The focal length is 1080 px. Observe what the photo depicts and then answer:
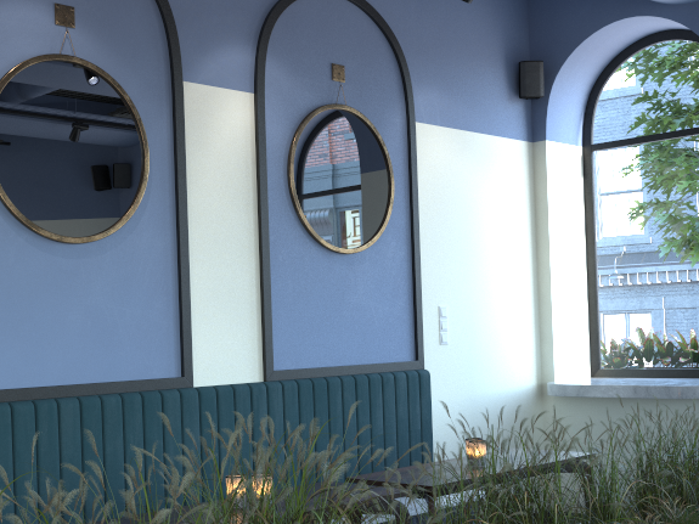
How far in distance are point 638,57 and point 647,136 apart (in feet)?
1.86

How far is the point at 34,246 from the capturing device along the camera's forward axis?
15.6ft

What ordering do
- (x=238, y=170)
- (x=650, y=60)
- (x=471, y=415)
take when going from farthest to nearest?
(x=650, y=60), (x=471, y=415), (x=238, y=170)

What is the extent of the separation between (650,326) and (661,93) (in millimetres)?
1613

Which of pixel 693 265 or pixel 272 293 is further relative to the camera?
pixel 693 265

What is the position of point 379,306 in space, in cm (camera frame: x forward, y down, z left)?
(637, 27, -18)

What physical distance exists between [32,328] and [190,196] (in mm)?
1102

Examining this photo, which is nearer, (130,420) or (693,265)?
(130,420)

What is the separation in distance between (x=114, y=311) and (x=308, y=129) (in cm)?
163

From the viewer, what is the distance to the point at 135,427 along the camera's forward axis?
16.3 ft

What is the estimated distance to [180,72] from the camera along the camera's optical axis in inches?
212

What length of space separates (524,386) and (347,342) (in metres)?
1.78

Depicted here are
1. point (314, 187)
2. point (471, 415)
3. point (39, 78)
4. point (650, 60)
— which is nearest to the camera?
point (39, 78)

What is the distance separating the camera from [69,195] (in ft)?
16.1

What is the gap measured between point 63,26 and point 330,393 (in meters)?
2.36

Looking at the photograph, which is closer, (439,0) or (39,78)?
(39,78)

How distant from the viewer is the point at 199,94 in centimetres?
550

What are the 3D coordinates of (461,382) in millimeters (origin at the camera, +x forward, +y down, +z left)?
(6889, 773, -717)

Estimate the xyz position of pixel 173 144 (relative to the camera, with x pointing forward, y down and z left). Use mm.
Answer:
(5360, -581, 872)

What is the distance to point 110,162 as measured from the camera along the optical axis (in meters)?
5.07

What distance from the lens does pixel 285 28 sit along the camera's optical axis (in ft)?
19.6

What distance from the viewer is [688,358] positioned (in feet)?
24.0

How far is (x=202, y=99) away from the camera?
552cm
